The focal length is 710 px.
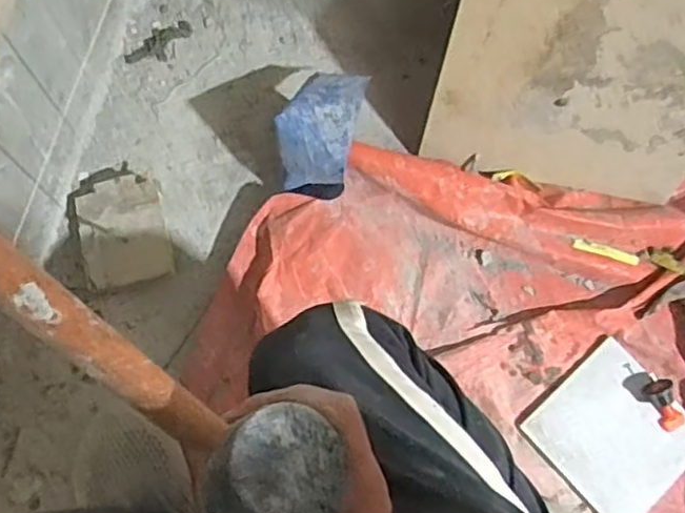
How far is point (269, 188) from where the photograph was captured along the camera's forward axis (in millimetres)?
821

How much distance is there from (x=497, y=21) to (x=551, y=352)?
355 millimetres

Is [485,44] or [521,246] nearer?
[485,44]

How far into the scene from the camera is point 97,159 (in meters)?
0.816

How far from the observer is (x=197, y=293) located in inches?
30.72

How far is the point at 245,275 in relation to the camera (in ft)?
2.529

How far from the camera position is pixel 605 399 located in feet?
2.508

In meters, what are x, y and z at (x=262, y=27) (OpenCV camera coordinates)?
(-0.100, -0.284, 0.864)

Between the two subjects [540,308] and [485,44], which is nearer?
[485,44]

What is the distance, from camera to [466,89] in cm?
74.2

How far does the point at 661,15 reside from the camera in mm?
657

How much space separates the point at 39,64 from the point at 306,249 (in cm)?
33.3

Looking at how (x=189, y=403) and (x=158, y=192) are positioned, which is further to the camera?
(x=158, y=192)

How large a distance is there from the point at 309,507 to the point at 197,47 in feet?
2.201

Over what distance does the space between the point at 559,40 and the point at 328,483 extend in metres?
0.525

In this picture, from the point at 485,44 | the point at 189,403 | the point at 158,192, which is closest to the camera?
the point at 189,403

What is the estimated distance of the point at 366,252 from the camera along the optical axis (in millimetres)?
799

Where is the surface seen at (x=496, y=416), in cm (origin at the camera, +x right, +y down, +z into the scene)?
(16.1, 16.8, 75.6)

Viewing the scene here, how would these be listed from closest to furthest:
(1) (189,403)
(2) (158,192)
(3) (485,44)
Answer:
1. (1) (189,403)
2. (3) (485,44)
3. (2) (158,192)

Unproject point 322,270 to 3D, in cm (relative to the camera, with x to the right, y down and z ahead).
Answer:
(-2.4, 1.5, 79.3)

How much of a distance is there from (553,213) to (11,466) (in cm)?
63.5

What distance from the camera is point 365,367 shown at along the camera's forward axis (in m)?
0.514

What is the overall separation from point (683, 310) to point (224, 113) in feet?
1.859
